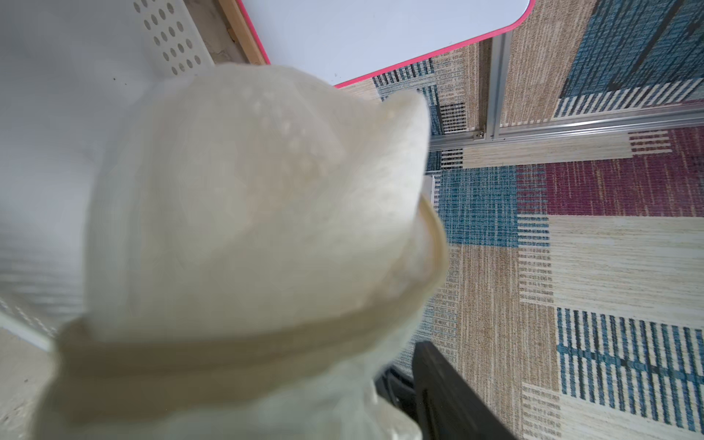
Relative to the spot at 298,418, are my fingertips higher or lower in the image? higher
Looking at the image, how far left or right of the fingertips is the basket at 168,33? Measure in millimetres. left: 165
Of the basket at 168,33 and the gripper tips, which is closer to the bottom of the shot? the gripper tips
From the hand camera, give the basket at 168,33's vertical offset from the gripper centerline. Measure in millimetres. up: 126
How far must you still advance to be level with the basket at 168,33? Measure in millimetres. 223
